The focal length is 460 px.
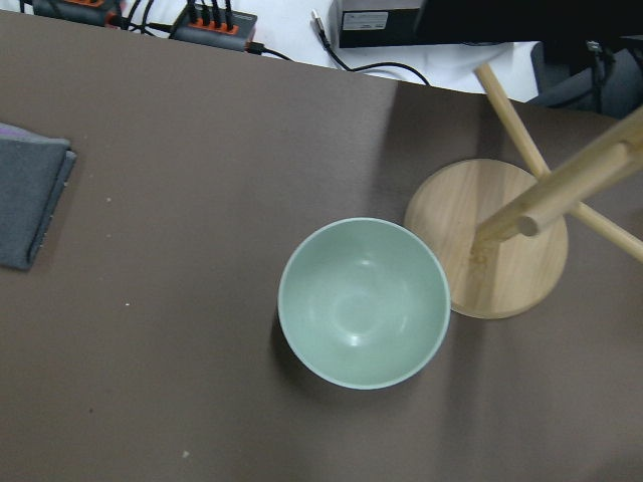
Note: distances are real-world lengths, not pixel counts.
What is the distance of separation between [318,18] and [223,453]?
0.514 metres

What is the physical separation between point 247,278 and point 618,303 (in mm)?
337

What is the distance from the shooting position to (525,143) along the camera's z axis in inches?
11.48

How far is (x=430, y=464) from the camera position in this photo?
0.386 metres

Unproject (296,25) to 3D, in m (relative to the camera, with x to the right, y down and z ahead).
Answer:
(-0.033, -0.275, 0.596)

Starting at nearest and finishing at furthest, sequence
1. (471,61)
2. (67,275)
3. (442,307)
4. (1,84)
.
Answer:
(442,307)
(67,275)
(1,84)
(471,61)

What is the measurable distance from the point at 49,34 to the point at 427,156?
0.404m

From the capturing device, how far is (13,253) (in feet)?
1.351

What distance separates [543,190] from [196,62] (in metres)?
0.352

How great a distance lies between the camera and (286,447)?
0.387 m

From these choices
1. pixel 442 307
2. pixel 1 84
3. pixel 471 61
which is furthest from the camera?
pixel 471 61

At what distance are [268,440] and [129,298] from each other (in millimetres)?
174

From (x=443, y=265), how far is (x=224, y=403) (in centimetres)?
22.5

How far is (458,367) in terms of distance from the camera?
1.328 feet

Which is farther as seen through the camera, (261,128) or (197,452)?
(261,128)

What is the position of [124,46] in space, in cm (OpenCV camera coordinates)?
(-20.2, -19.7, 47.2)

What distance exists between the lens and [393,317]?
39.8 centimetres

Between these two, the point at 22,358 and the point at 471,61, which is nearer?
the point at 22,358

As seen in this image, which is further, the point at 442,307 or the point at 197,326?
the point at 197,326

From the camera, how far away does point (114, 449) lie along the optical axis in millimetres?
385

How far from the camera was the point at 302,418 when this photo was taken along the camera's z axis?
1.290ft

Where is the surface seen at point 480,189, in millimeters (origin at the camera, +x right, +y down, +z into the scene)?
(147, -47, 432)

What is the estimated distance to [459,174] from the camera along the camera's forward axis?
43.5cm
